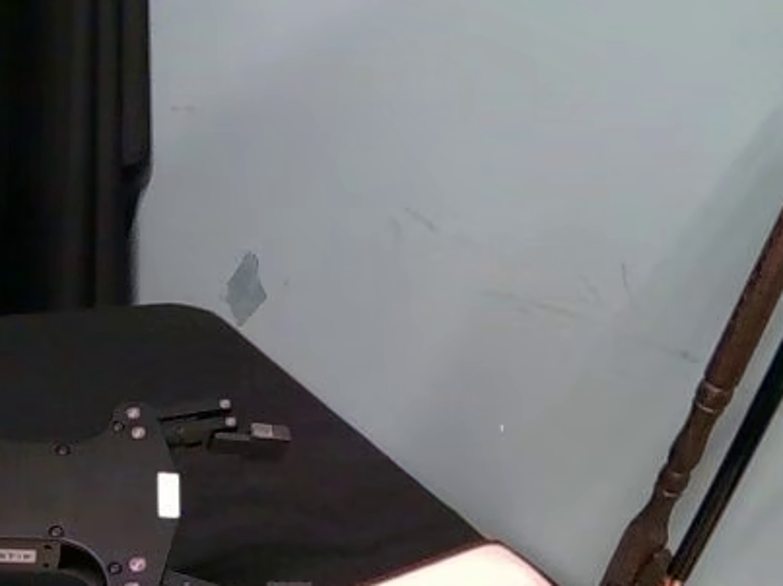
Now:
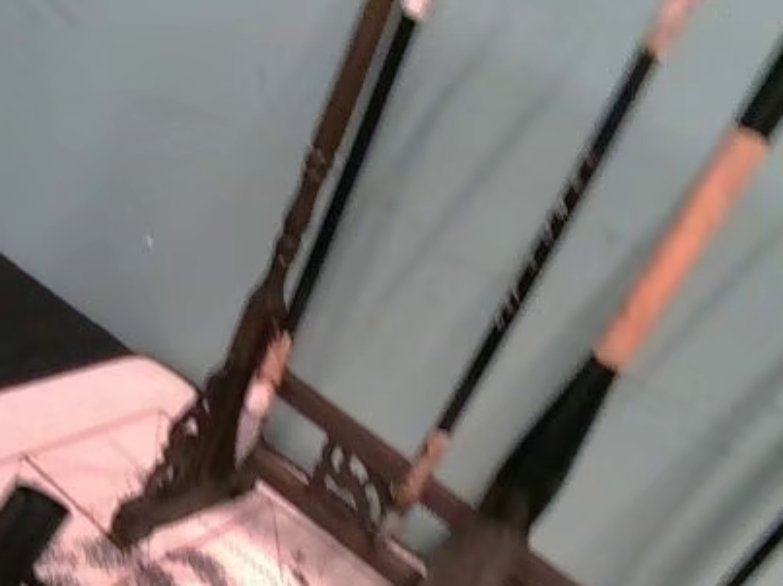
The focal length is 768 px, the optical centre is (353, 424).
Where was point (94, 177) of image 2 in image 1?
[447, 367]
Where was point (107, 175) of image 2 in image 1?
[460, 365]
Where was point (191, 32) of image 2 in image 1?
[547, 232]
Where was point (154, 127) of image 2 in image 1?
[508, 321]
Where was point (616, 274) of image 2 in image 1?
out of view
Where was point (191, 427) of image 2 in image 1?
out of view
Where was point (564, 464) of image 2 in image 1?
out of view
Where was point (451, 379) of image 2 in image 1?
out of view
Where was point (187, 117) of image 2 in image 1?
[542, 311]
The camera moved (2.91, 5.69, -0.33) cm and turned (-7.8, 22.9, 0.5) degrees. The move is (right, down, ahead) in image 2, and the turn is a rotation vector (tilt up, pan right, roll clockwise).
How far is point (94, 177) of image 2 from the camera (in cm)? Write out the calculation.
Same point in image 1: (447, 367)
Lens distortion: small
With the camera's turn undone = (447, 367) rotated by (7.8, -22.9, -0.5) degrees = (131, 256)
Parallax in y = 256 − 177 = 79 px
Pixels from centre = 256 − 424 = -168 px
Depth = (focal length × move down − pixels from centre × move ahead) ÷ parallax = (768 × 5.69 − (-168) × (-0.33)) ÷ 79 = (4369.92 − 55.44) ÷ 79 = 4314.48 ÷ 79 = 54.6 cm
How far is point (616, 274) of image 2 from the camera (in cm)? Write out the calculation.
Same point in image 1: out of view, so can't triangulate
Estimated depth ≈ 37.9 cm
